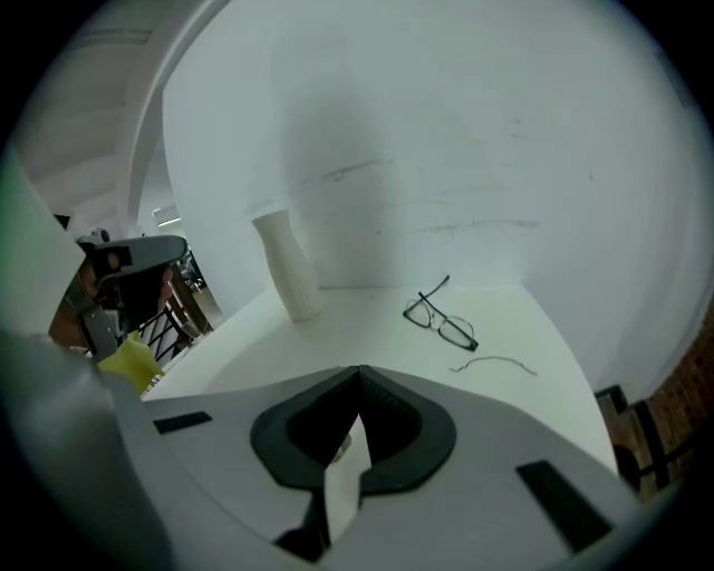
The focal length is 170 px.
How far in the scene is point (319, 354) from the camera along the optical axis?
284 millimetres

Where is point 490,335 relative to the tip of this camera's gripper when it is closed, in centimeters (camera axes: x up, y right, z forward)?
(-3.1, 22.6, 12.6)

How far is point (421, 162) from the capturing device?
0.899 ft

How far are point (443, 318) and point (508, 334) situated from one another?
11.8 centimetres

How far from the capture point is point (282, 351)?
0.992 ft

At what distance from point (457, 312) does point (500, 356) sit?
11.4 cm

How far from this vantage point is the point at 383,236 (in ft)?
1.23

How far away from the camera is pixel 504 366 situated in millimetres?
181

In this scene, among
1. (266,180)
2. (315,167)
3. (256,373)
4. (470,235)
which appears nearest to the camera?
(256,373)

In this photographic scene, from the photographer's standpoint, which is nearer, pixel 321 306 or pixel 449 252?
pixel 449 252

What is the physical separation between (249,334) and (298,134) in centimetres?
50.0

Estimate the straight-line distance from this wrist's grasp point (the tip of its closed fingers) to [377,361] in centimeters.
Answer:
16.0

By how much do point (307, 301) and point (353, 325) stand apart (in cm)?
11.6

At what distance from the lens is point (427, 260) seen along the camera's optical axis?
1.202 ft

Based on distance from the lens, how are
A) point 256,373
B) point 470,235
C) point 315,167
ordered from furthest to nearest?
point 315,167 → point 470,235 → point 256,373

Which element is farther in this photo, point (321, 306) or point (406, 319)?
point (321, 306)

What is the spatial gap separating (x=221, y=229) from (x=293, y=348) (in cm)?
59.1

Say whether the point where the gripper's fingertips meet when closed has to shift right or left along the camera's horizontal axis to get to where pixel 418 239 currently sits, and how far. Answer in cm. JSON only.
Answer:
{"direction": "right", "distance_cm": 13.8}

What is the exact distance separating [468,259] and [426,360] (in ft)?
0.80

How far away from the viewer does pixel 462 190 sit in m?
0.27

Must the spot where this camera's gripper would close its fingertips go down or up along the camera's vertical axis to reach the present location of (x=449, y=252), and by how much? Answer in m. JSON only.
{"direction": "up", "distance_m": 0.124}

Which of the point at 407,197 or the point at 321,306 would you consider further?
the point at 321,306

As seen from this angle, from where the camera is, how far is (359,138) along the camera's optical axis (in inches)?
11.13

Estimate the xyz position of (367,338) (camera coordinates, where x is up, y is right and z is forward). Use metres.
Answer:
(-0.097, 0.016, 0.294)

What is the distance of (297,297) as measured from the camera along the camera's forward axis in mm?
353

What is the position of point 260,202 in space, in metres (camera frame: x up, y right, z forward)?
(0.244, -0.291, 0.428)

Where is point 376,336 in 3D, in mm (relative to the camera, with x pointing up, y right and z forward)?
(-93, 32, 294)
